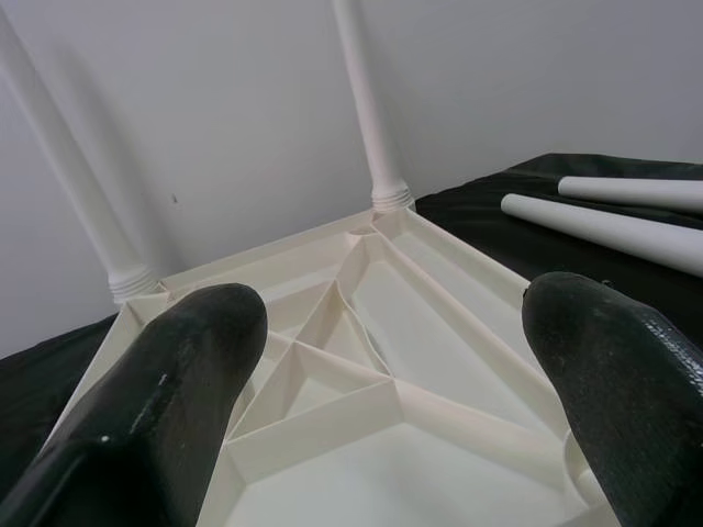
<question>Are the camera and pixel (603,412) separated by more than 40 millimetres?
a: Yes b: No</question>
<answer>a</answer>
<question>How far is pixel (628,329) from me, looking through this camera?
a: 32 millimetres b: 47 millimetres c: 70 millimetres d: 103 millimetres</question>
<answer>c</answer>
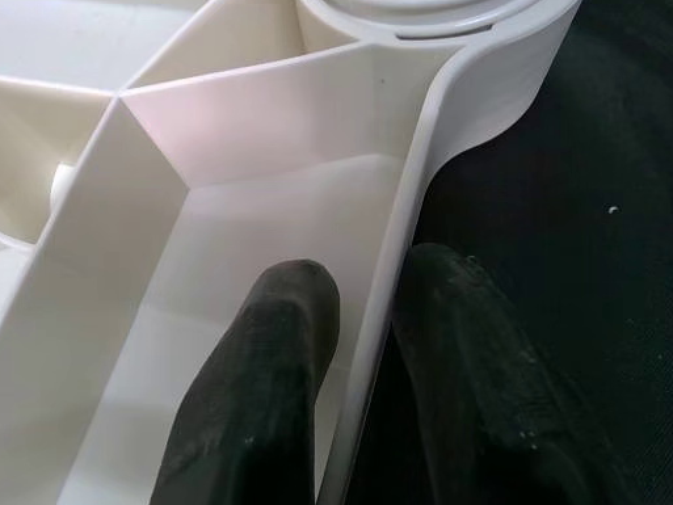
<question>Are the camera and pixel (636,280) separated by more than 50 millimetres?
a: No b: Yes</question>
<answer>b</answer>
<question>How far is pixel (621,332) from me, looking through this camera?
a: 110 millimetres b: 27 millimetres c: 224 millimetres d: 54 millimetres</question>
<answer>a</answer>
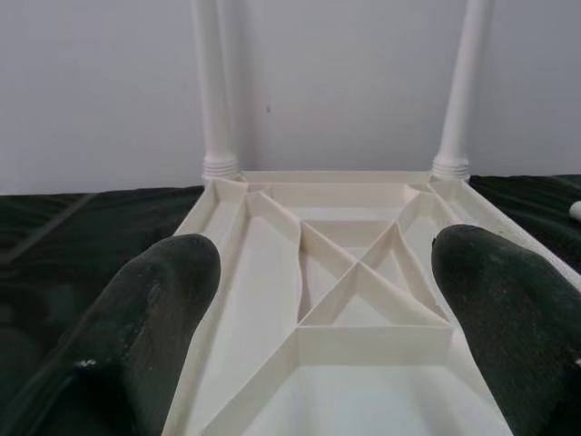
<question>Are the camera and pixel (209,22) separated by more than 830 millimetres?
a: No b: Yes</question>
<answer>a</answer>
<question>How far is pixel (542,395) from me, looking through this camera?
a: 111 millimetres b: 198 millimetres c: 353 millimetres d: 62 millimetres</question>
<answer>d</answer>
